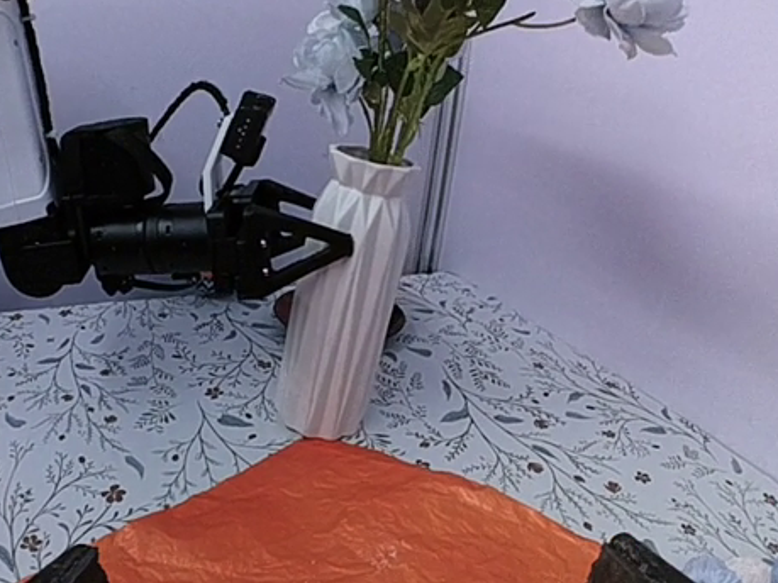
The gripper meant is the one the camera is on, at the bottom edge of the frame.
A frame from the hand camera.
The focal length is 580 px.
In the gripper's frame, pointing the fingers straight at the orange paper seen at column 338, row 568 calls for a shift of 0.004 m to the left and 0.223 m down.
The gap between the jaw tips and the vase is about 0.347 m.
